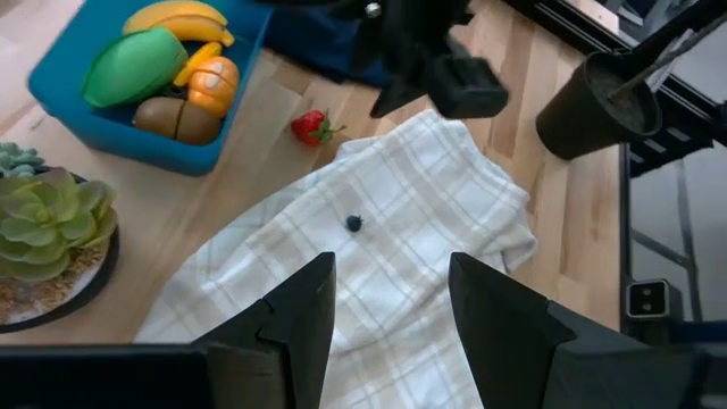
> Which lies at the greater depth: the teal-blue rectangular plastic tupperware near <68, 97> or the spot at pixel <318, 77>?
the spot at pixel <318, 77>
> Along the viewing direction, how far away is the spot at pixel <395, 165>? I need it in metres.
0.375 m
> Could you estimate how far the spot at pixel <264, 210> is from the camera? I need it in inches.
12.6 in
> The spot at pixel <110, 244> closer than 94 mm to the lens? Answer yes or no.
no
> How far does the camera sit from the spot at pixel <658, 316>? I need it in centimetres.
40.5 cm
